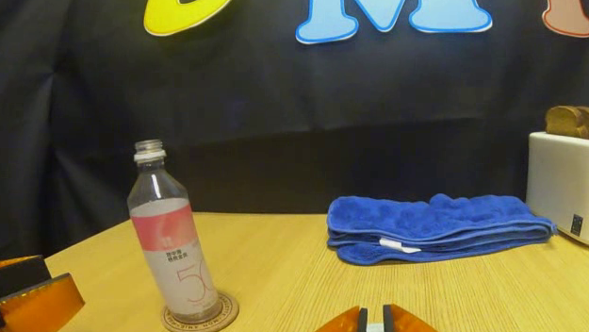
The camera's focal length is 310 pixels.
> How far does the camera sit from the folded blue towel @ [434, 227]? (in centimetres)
Approx. 38.4cm.
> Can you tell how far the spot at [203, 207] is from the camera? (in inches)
Approx. 27.5in.
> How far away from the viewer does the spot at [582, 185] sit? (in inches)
Approx. 10.3in.
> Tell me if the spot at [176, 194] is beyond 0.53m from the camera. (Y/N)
N.
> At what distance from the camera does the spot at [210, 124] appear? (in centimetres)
Approx. 63.8cm.
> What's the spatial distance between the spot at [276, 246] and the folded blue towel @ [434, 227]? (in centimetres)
Approx. 24.8cm.
